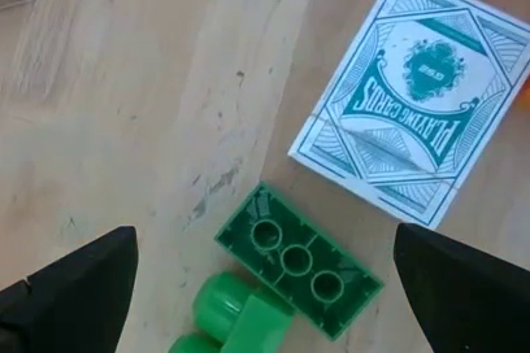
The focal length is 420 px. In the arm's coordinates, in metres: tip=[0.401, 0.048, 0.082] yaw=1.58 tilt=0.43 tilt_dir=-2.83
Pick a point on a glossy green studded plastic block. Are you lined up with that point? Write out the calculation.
Glossy green studded plastic block: at (298, 260)
Where the gripper would land: (270, 221)
Offset right in the picture ≈ 0.011 m
Offset up in the picture ≈ -0.016 m
Picture right, in the arm's axes = (cos(yaw), sin(yaw)) = (cos(1.58), sin(1.58)) = (-0.009, 1.000)
Picture up, in the arm's axes = (-sin(yaw), cos(yaw)) = (-1.000, -0.009)
Move = offset right * picture right + offset up * picture up = 0.011 * (-0.009, 1.000) + (-0.016) * (-1.000, -0.009) = (0.016, 0.011) m
Goal = tip + move = (0.401, 0.048) + (0.016, 0.011) = (0.417, 0.059) m
Distance to move = sqrt(0.016^2 + 0.011^2) = 0.019 m
Lined up (within 0.02 m)? 0.019 < 0.02, so yes
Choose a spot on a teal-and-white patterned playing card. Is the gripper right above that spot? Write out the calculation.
Teal-and-white patterned playing card: at (422, 94)
Where the gripper would land: (270, 221)
Offset right in the picture ≈ 0.060 m
Offset up in the picture ≈ 0.050 m
Picture right, in the arm's axes = (cos(yaw), sin(yaw)) = (cos(1.58), sin(1.58)) = (-0.009, 1.000)
Picture up, in the arm's axes = (-sin(yaw), cos(yaw)) = (-1.000, -0.009)
Move = offset right * picture right + offset up * picture up = 0.060 * (-0.009, 1.000) + 0.050 * (-1.000, -0.009) = (-0.051, 0.060) m
Goal = tip + move = (0.401, 0.048) + (-0.051, 0.060) = (0.350, 0.108) m
Distance to move = sqrt((-0.051)^2 + 0.060^2) = 0.079 m
Lined up (within 0.02 m)? 0.079 >= 0.02, so no
